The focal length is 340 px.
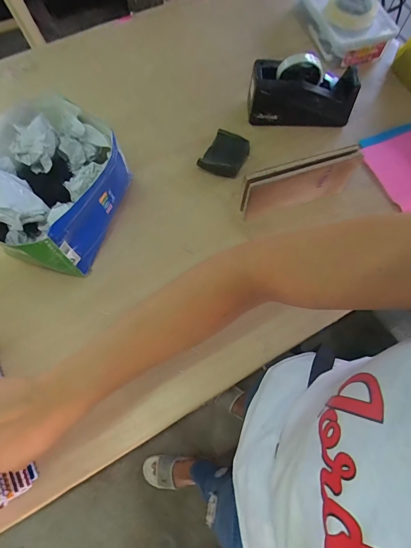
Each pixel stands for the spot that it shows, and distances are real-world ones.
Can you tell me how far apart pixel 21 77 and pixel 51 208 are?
0.43 m

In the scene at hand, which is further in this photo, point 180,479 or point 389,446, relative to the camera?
point 180,479

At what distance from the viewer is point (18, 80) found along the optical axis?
733 millimetres

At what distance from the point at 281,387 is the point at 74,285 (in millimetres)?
367

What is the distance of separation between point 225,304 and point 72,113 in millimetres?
458

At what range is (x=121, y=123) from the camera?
0.81m

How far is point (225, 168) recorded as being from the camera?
25.25 inches

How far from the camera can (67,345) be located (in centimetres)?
53.0

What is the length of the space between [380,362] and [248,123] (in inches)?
23.96

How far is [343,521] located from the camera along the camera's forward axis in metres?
0.20

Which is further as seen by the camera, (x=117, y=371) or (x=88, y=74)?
(x=88, y=74)

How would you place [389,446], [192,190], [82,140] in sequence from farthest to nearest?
[192,190] > [82,140] > [389,446]

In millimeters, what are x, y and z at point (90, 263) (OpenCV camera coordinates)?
(-193, -18, 568)

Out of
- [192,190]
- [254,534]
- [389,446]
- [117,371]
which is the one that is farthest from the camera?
[192,190]

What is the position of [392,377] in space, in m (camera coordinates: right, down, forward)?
(0.115, 0.064, 0.207)

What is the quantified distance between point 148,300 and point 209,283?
0.06 m

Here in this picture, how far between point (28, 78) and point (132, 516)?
4.684 ft

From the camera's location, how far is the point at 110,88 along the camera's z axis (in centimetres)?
78.1

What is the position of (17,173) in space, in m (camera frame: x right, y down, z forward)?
(-0.303, -0.162, 0.545)

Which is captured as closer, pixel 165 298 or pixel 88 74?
pixel 165 298

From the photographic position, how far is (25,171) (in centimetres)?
55.3

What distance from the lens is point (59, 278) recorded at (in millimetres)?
570

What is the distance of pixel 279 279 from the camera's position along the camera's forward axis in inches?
10.95
